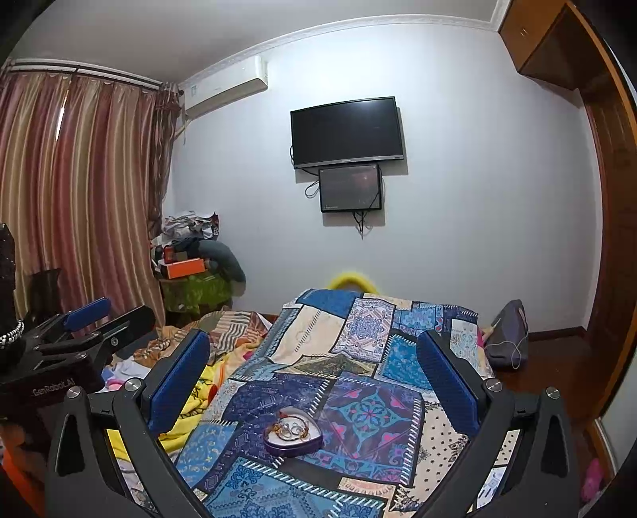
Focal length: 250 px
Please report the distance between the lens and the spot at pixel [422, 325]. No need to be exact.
The spot at pixel [422, 325] sits about 80 cm away.
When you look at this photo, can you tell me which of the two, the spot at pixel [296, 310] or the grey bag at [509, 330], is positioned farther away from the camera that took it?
The more distant is the grey bag at [509, 330].
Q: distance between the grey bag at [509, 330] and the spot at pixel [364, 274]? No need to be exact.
The distance is about 108 cm.
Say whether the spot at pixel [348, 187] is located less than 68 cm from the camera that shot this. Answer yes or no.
No.
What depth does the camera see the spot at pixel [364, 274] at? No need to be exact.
Its depth is about 165 cm.
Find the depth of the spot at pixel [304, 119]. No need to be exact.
Maybe 148 cm.
